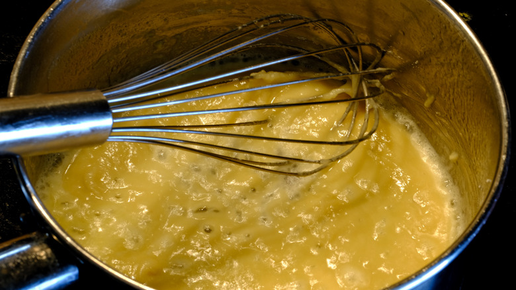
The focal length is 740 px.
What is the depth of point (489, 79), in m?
0.256
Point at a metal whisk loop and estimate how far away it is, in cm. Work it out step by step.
Position in the image: (249, 130)
Edge pixels: (112, 112), (390, 70)
Size in pixels = sqrt((390 - 112)**2 + (112 - 70)**2) = 281 px
True size ~ 11.5 cm
Distance = focal length * true size / size in pixels = 740 * 11.5 / 281 = 30.3 cm
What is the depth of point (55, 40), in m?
0.266
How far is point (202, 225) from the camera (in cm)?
28.2
